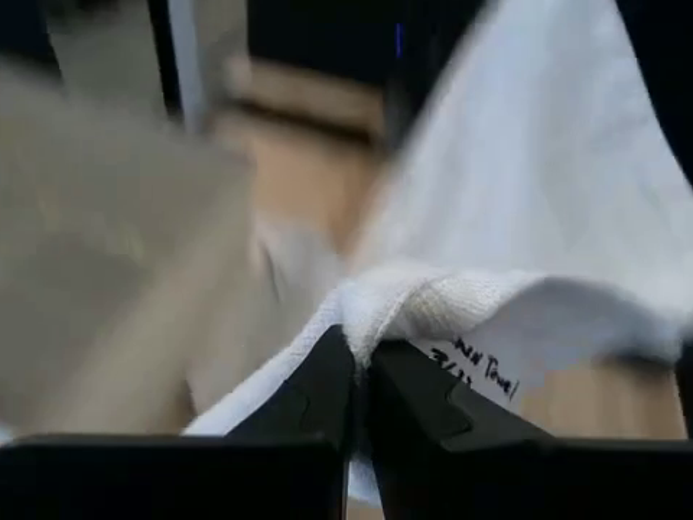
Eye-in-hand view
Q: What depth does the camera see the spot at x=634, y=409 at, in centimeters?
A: 51.2 centimeters or so.
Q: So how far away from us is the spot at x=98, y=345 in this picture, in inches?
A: It's roughly 19.0 inches from the lens.
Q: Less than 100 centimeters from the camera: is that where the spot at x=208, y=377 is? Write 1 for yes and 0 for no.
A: 1
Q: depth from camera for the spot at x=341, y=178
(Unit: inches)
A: It's roughly 28.7 inches from the lens.
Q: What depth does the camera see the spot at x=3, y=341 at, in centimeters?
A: 47.1 centimeters from the camera.
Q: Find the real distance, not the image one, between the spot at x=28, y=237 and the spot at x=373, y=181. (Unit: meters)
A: The distance is about 0.480 meters.
